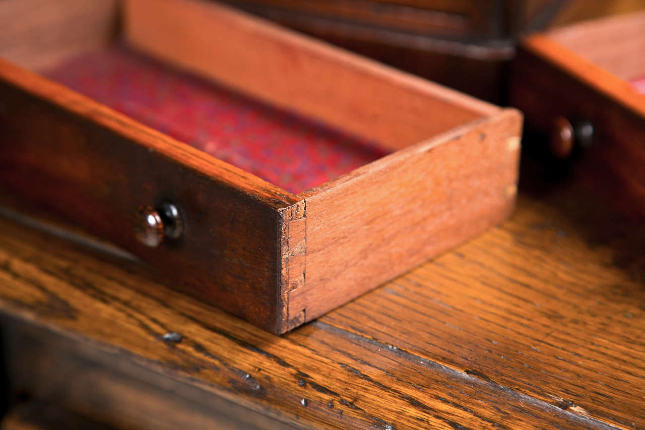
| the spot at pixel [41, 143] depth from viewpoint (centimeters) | 57.9 |
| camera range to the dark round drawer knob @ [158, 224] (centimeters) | 51.8 |
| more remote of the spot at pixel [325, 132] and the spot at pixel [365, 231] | spot at pixel [325, 132] |
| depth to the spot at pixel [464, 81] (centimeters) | 65.9 |
